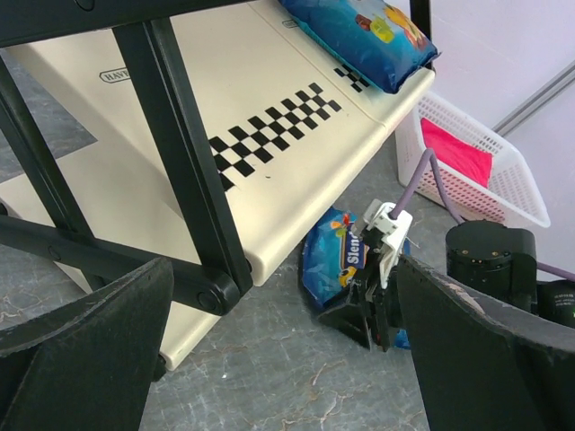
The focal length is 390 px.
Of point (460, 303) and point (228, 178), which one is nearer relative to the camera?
point (460, 303)

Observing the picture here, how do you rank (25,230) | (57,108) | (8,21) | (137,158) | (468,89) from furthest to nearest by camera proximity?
(468,89), (57,108), (25,230), (137,158), (8,21)

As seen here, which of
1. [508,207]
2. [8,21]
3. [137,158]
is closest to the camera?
[8,21]

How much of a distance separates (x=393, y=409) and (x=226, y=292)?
37.9cm

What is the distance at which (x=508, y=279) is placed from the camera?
0.314m

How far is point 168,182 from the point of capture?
226 millimetres

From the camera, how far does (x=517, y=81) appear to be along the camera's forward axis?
0.886 m

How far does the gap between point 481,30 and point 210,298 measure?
0.817 m

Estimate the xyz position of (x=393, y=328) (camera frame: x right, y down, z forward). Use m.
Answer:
(0.112, 0.119, 0.409)

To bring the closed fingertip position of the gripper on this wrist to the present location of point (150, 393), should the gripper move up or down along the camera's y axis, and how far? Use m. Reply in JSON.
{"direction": "down", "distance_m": 0.150}

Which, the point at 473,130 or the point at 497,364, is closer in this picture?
the point at 497,364

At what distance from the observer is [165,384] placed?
0.375m

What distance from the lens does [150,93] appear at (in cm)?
16.0

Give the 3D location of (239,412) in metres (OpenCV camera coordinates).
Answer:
(-0.049, 0.201, 0.393)

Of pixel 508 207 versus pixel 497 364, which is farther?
pixel 508 207

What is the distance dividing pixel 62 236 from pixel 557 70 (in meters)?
1.035

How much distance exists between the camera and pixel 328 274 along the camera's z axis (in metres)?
0.509

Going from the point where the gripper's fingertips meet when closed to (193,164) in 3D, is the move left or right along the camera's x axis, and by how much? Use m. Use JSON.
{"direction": "left", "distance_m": 0.041}

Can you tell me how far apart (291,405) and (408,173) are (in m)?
0.494

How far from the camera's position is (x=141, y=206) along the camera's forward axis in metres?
0.441

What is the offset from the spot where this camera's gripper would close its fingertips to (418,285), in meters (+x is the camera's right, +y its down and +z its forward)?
(0.044, 0.003, -0.025)

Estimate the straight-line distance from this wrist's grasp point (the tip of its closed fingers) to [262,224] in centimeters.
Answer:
9.2

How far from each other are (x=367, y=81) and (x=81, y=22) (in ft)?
1.057

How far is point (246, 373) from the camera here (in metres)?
0.420

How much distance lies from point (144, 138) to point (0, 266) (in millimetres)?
242

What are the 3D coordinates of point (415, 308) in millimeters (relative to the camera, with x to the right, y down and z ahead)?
(42, 31, 127)

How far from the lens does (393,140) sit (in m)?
0.867
